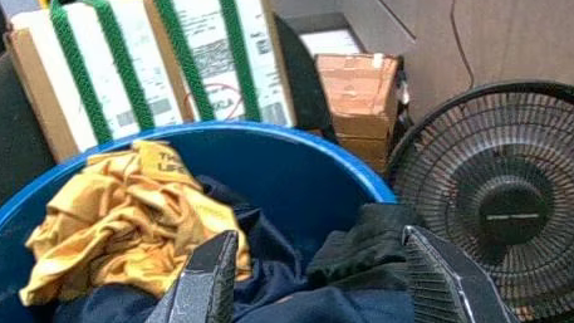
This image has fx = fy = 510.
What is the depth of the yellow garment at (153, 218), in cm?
37.3
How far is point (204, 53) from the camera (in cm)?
47.3
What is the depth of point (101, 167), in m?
0.378
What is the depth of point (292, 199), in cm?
43.4
